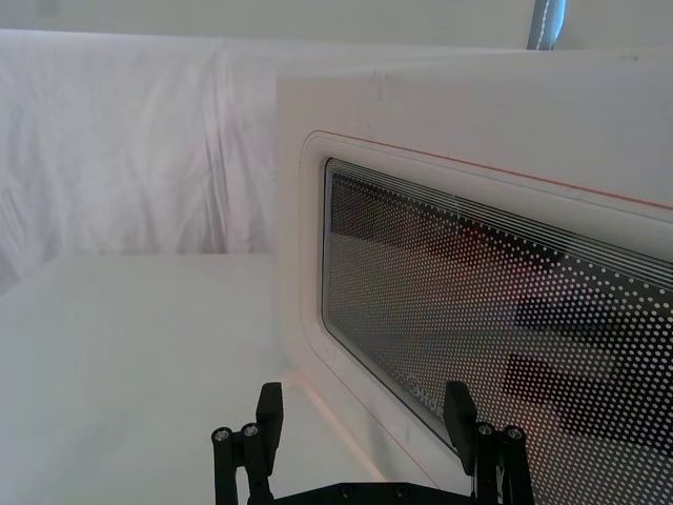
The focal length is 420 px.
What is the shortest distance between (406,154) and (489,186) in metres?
0.050

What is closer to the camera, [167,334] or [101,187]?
[167,334]

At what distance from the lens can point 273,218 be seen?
684mm

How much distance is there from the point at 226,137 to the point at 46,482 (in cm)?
49.0

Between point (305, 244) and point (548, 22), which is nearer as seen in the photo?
point (305, 244)

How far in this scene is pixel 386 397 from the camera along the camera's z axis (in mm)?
256

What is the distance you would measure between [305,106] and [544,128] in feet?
0.531

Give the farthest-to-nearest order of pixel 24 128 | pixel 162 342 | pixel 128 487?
pixel 24 128
pixel 162 342
pixel 128 487

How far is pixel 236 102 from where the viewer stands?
0.618 meters

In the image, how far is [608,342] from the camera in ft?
0.487

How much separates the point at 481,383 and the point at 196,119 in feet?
1.876

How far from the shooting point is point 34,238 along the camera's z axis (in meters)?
0.657

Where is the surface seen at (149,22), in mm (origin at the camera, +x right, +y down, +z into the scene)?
(-362, -440, 787)

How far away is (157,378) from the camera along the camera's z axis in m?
0.365

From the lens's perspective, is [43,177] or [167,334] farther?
[43,177]

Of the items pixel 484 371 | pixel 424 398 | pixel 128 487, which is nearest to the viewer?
pixel 484 371

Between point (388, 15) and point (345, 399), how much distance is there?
78.9 centimetres

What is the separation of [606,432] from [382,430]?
0.139 metres

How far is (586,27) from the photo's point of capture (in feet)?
2.852

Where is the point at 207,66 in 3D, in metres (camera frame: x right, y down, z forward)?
(-0.191, -0.270, 0.599)

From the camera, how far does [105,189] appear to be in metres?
0.643

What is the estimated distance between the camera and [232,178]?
2.154 ft

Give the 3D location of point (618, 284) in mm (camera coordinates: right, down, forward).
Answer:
(96, 11, 142)
